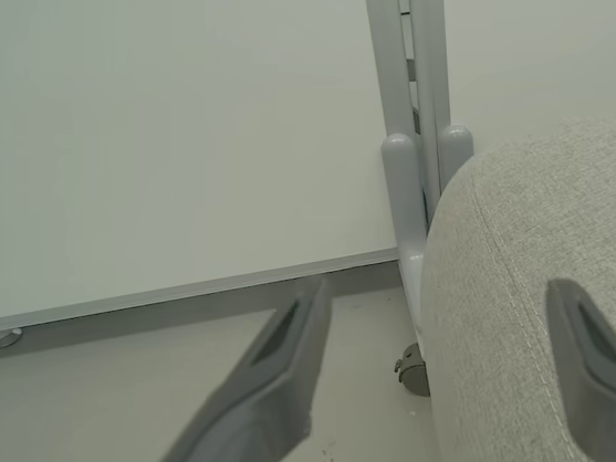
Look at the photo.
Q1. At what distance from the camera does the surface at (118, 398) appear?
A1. Approx. 71.2 cm.

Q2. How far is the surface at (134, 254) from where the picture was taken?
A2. Approx. 72.8 cm.

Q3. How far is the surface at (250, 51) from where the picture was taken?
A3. Approx. 59.2 cm.

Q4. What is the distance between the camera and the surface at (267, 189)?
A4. Approx. 67.7 cm.

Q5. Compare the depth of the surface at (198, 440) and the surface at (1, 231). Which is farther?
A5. The surface at (1, 231).

